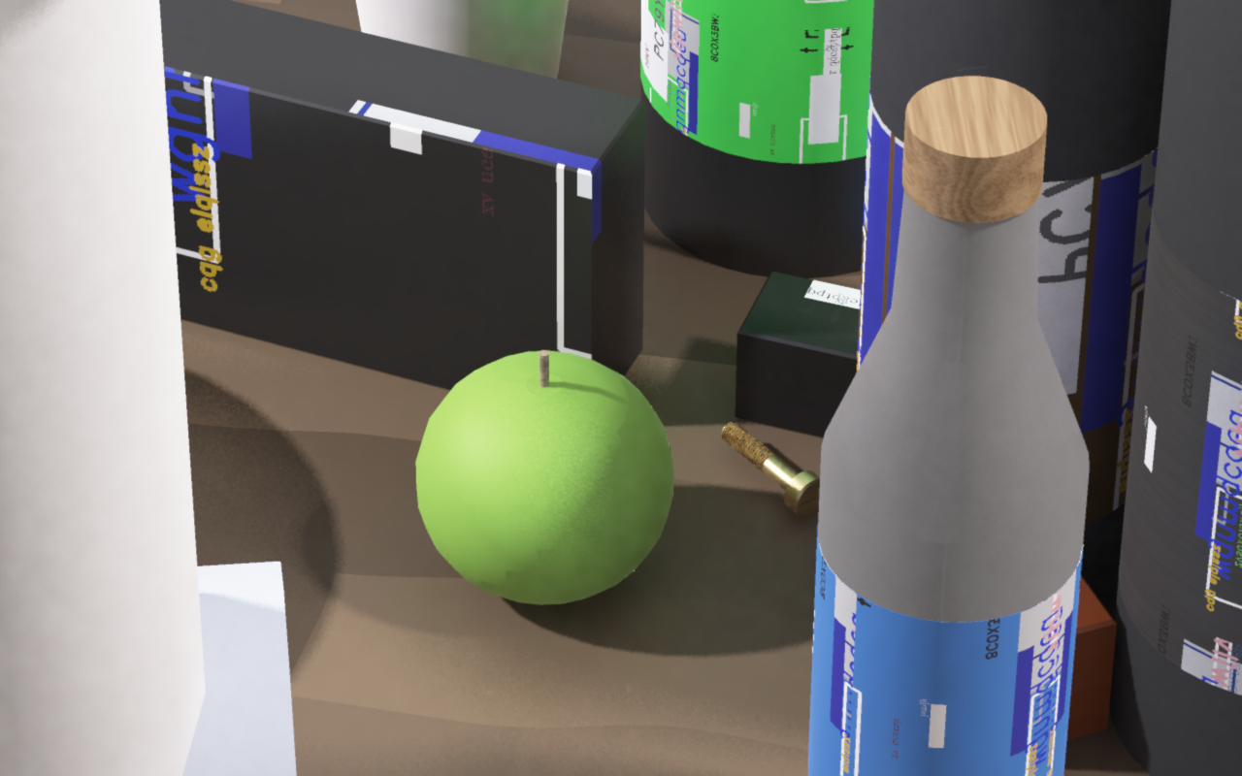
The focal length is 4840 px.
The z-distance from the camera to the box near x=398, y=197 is 129 centimetres.
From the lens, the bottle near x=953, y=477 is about 105 centimetres away.
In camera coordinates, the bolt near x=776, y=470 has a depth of 128 centimetres.
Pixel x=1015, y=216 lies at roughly 103 centimetres from the camera.
